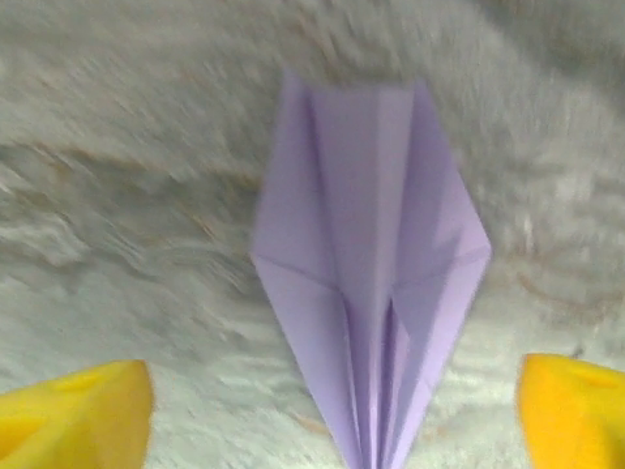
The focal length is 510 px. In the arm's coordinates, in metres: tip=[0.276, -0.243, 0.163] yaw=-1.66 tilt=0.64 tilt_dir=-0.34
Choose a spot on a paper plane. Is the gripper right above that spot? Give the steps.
Paper plane: at (362, 271)
Spot straight below the gripper: (271, 319)
Error right in the image ≈ 0.043 m
Error up in the image ≈ 0.024 m
Image right, in the arm's axes = (cos(yaw), sin(yaw)) = (cos(-1.66), sin(-1.66)) = (-0.089, -0.996)
Image up, in the arm's axes = (-sin(yaw), cos(yaw)) = (0.996, -0.089)
Move = error right × image right + error up × image up = 0.043 × (-0.089, -0.996) + 0.024 × (0.996, -0.089) = (0.020, -0.045) m
New position = tip + move = (0.276, -0.243) + (0.020, -0.045) = (0.296, -0.288) m
Length of the move = √(0.020² + (-0.045)²) = 0.049 m
Lined up (within 0.02 m)? 0.049 ≥ 0.02, so no
